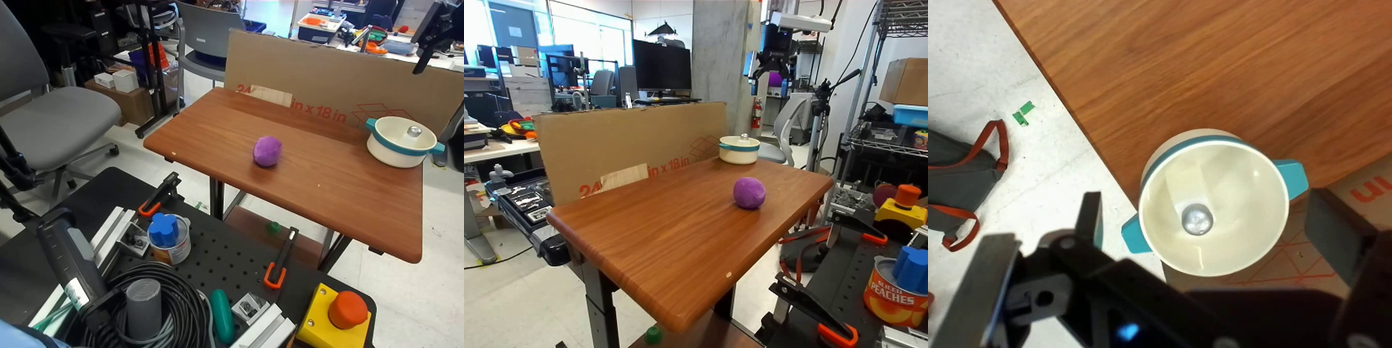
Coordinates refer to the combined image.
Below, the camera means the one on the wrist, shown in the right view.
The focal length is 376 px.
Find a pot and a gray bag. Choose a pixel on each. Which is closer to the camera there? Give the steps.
Pot: at (1251, 204), depth ≈ 36.3 cm
Gray bag: at (928, 184), depth ≈ 98.7 cm
Comparison: 36.3 < 98.7
Closer to the camera: pot
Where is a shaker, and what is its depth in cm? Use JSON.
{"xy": [1190, 196], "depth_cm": 31.6}
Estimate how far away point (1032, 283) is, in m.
0.11
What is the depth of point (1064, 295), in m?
0.11
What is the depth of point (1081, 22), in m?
0.32
